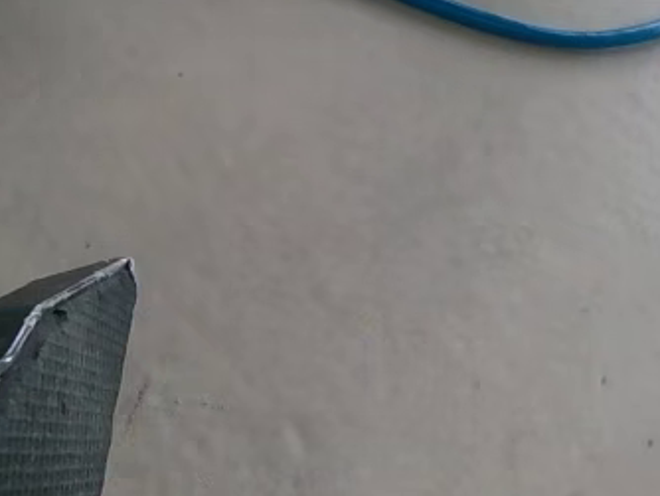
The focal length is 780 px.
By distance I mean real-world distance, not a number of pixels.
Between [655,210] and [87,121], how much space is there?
0.141m

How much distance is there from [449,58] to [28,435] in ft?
0.530

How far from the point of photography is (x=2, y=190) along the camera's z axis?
0.533 feet

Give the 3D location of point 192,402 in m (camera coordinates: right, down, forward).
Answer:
(-0.026, 0.029, 0.153)

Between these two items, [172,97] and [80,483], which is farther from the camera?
[172,97]

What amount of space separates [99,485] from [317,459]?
0.227ft

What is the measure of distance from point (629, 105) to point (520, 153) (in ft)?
0.135

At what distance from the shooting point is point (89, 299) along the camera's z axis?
3.45 inches

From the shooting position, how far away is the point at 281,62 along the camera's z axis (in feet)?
0.632

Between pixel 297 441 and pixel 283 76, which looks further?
pixel 283 76

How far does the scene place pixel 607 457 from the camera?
0.542 ft

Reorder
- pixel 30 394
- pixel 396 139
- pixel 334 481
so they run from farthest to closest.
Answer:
pixel 396 139
pixel 334 481
pixel 30 394

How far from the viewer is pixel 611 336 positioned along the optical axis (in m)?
0.179

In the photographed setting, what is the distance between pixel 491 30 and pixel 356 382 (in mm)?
108

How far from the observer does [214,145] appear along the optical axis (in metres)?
0.179

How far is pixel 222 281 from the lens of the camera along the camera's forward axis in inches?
6.50

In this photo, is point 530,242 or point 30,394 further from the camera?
point 530,242

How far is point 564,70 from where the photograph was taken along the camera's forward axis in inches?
8.42

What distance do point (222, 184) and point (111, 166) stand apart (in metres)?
0.024

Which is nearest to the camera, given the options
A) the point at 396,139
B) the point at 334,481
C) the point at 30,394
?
the point at 30,394

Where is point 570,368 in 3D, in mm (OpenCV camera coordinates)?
(53, 26, 173)

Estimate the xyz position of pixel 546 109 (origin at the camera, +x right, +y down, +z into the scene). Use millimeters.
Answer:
(58, -37, 206)

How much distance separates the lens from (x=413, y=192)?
0.608 feet
